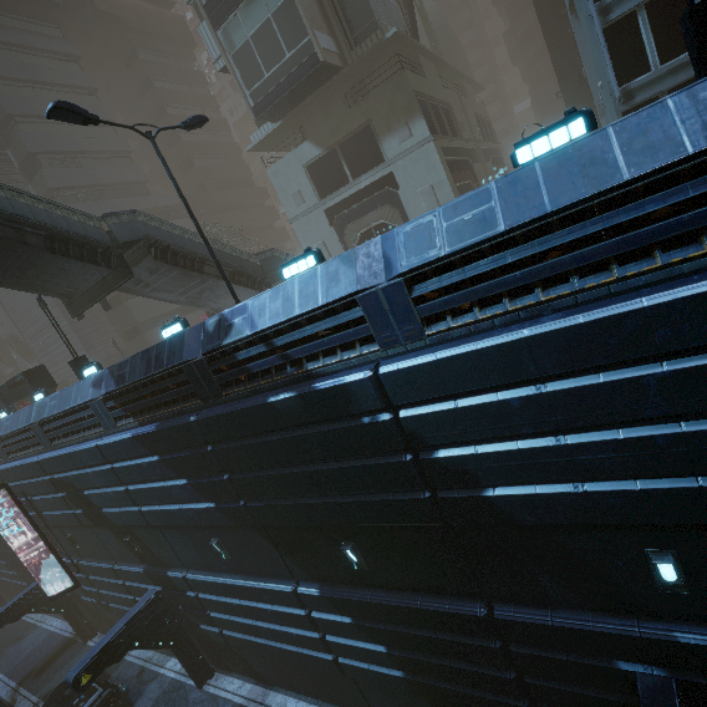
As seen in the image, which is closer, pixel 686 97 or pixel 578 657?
pixel 686 97

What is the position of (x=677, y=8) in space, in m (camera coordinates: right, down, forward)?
(11.14, -11.87, 12.80)

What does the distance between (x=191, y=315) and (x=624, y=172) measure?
128 feet

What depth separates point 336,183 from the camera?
89.0 ft

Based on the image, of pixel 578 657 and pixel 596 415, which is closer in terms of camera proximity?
pixel 596 415

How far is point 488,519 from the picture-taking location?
24.9ft

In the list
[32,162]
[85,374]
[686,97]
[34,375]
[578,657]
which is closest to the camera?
[686,97]

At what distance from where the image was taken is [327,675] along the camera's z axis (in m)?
14.0

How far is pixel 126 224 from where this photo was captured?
620 inches

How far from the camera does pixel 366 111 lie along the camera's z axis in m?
24.0

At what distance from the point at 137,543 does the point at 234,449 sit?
10.2 meters

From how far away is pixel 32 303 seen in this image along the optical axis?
35.9m

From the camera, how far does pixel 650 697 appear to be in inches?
275

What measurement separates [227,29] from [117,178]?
20251 millimetres

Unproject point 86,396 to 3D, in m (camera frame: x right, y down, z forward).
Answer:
(-9.47, 1.50, 14.66)

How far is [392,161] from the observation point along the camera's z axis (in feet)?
80.1

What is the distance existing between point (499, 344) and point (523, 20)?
67.2m

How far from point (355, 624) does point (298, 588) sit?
1.96m

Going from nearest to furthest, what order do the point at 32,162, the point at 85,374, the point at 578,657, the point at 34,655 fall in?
the point at 578,657 < the point at 85,374 < the point at 34,655 < the point at 32,162

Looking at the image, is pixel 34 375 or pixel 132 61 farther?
pixel 132 61

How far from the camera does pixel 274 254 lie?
2192cm

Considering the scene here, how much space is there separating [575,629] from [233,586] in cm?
1080

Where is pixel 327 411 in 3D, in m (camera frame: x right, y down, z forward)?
(-0.52, 1.19, 8.38)
